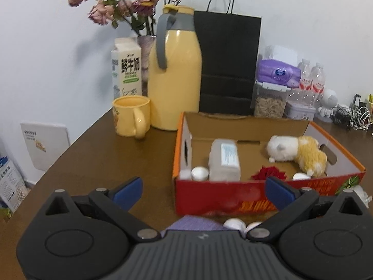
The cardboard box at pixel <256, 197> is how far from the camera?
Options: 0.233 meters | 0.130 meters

0.233 meters

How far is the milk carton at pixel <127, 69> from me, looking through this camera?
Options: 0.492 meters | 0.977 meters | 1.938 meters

0.492 meters

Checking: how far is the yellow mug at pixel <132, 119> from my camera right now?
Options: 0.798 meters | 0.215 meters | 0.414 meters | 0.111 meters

0.414 meters

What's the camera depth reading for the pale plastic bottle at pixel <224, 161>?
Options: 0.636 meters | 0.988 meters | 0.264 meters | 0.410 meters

0.264 meters

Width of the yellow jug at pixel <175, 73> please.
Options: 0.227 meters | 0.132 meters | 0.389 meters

0.132 meters

